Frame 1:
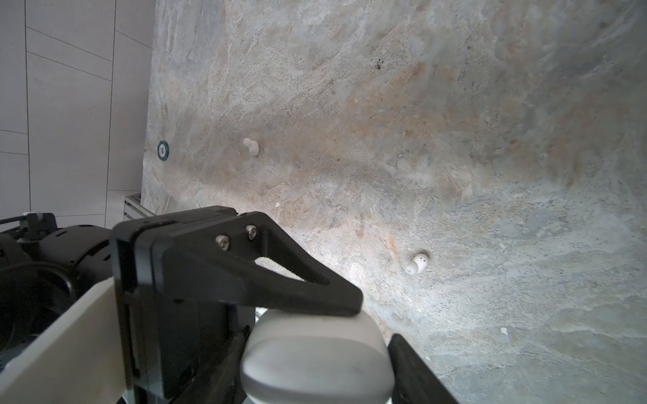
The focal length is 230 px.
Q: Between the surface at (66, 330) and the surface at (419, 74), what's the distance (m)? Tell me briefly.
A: Approximately 0.320 meters.
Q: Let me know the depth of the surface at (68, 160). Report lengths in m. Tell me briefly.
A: Looks like 0.495 meters.
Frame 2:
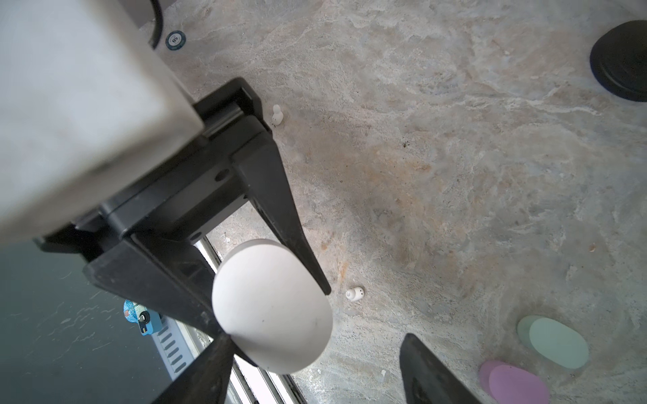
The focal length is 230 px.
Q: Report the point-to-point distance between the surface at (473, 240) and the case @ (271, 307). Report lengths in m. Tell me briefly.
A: Best guess: 0.318 meters.
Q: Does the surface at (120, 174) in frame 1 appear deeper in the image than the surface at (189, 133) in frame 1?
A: Yes
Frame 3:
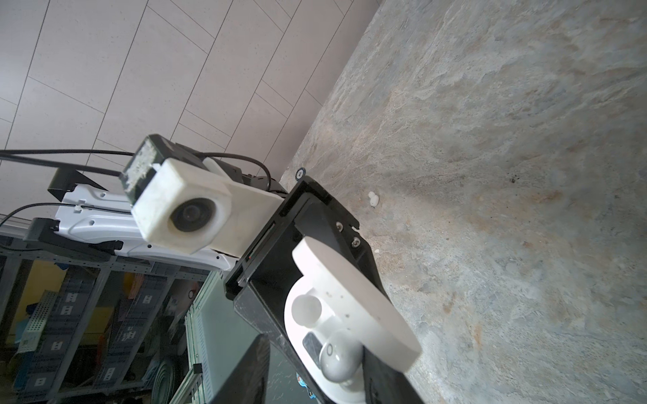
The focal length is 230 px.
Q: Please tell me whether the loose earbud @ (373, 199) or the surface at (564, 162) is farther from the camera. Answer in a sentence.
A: I think the loose earbud @ (373, 199).
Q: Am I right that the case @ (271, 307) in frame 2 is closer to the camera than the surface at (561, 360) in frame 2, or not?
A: Yes
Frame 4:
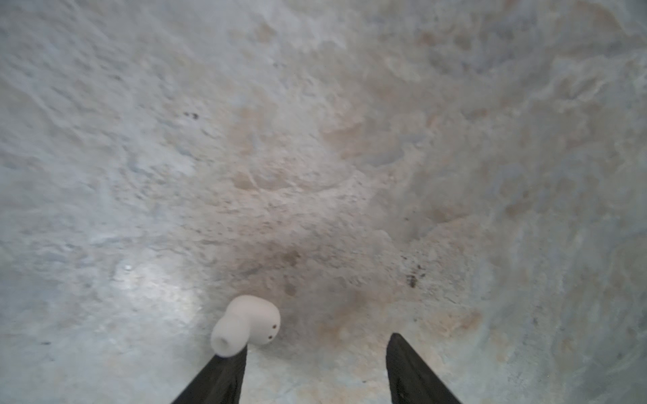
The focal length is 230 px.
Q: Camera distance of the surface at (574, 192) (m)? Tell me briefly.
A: 0.123 meters.
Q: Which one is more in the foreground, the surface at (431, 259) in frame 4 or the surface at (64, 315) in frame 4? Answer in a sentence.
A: The nearer one is the surface at (64, 315) in frame 4.
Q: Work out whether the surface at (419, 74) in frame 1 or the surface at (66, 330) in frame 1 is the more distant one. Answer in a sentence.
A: The surface at (419, 74) in frame 1 is deeper.
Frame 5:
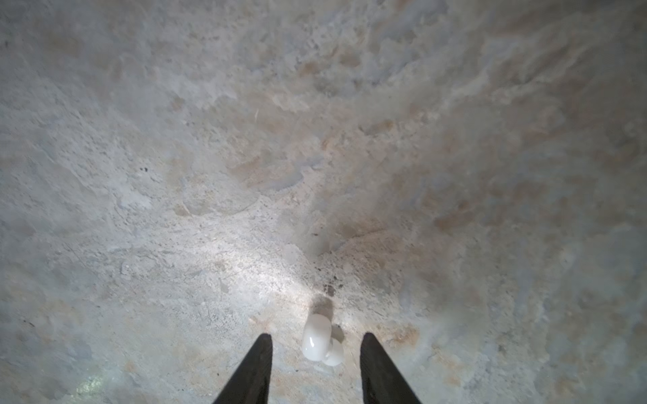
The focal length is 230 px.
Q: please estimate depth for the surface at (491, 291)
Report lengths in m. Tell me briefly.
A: Around 0.108 meters.
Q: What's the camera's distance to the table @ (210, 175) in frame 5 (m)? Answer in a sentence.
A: It's 0.116 meters away.
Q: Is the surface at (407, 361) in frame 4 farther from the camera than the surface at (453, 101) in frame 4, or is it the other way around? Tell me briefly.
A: Probably the surface at (453, 101) in frame 4.
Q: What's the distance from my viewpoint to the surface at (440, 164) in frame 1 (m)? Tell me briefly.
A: Approximately 0.243 meters.
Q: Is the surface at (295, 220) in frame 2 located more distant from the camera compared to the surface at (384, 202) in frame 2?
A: No
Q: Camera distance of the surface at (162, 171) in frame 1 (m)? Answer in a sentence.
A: It's about 0.511 meters away.
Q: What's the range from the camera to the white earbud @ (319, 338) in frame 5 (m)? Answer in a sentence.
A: It's roughly 0.111 meters from the lens.
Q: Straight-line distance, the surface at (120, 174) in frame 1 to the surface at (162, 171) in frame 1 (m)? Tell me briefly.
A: Approximately 0.165 meters.
